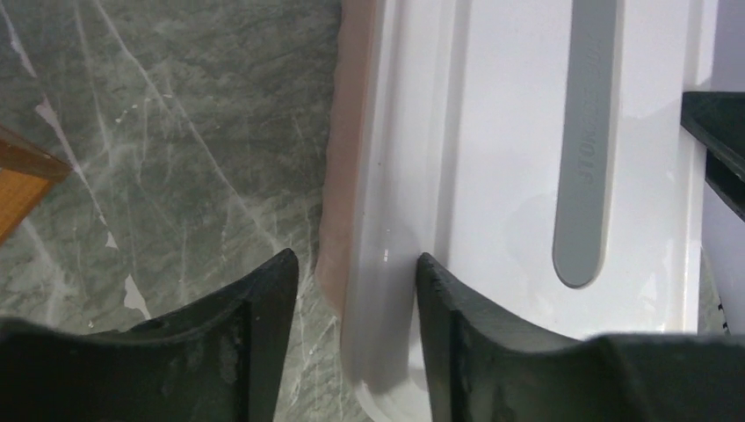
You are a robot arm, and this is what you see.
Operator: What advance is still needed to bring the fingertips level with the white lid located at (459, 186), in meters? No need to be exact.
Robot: 0.02 m
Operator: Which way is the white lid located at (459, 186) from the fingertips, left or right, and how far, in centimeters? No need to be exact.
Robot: Right 4 cm
